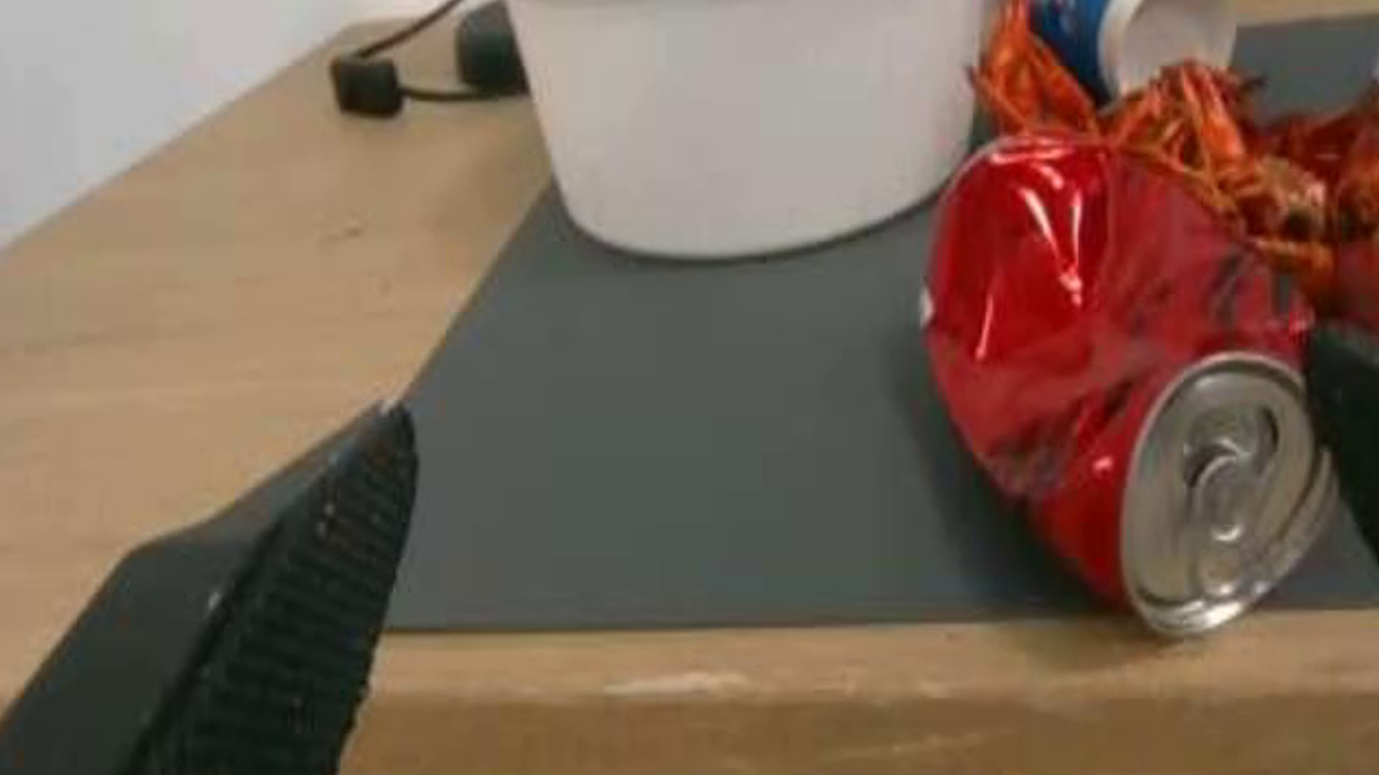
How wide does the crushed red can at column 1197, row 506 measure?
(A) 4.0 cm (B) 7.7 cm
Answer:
B
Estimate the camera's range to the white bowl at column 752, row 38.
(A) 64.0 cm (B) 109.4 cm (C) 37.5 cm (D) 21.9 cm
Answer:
C
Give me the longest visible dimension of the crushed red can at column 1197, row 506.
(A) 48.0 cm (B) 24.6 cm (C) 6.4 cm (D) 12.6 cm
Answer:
D
